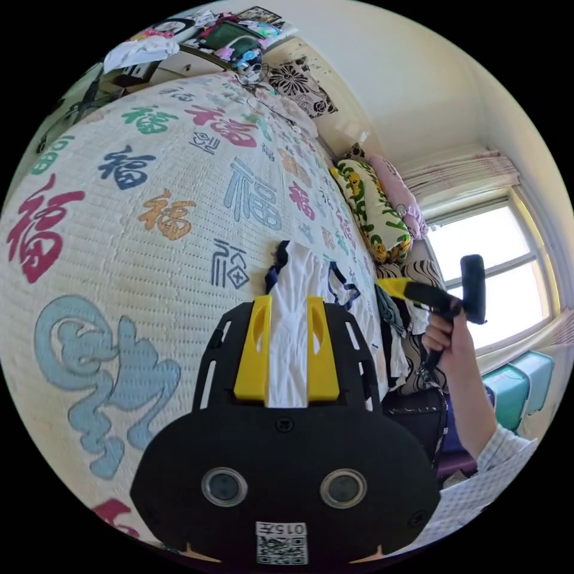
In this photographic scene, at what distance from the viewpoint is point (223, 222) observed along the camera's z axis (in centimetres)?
19.5

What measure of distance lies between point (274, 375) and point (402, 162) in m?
2.331

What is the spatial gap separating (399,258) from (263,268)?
134.6cm

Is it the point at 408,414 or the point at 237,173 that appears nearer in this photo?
the point at 237,173

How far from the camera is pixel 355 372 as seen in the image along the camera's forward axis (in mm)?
68

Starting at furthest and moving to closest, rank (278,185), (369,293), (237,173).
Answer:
(369,293)
(278,185)
(237,173)

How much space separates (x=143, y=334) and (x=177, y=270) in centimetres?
6.7

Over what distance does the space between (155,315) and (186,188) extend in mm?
156

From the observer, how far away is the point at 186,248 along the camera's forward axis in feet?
0.495

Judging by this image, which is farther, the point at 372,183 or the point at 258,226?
the point at 372,183

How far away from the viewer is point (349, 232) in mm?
712

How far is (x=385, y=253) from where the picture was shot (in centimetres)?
108.3

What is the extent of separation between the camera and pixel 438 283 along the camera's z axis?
0.904 metres

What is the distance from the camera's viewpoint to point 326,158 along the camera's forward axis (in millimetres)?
1035

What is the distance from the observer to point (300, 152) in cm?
58.3

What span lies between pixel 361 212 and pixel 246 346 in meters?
1.205

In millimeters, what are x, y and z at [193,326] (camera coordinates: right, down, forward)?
(-90, 32, 140)

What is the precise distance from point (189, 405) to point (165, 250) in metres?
0.146

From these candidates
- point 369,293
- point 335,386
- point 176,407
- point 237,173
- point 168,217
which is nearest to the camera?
point 335,386

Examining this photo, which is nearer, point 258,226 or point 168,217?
point 168,217

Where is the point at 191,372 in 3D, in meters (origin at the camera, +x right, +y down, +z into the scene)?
(-0.089, 0.072, 0.126)

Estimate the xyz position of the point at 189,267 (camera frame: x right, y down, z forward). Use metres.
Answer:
(-0.101, -0.025, 0.150)

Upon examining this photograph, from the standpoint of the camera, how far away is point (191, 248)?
0.155m
